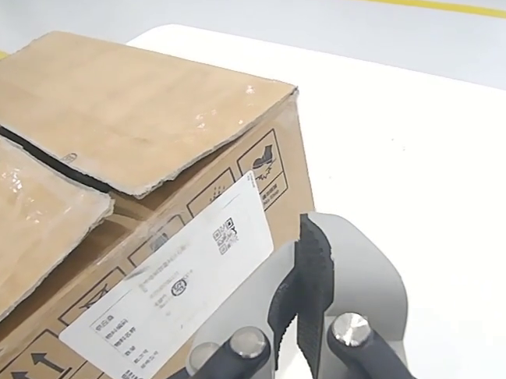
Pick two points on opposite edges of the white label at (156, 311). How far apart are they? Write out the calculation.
Physical span ≈ 12.8 cm
Edge pixels: (95, 365), (265, 216)
Span in pixels = √((265 - 95)² + (365 - 216)²) = 226 px
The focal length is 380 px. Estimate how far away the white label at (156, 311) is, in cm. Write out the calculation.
Distance = focal length · physical span / span in pixels = 380 · 12.8 / 226 = 21.5 cm
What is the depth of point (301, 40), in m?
1.937
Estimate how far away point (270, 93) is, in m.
0.222
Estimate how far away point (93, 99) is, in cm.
24.6
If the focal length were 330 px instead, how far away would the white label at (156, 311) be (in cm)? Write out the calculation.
Distance = focal length · physical span / span in pixels = 330 · 12.8 / 226 = 18.7 cm
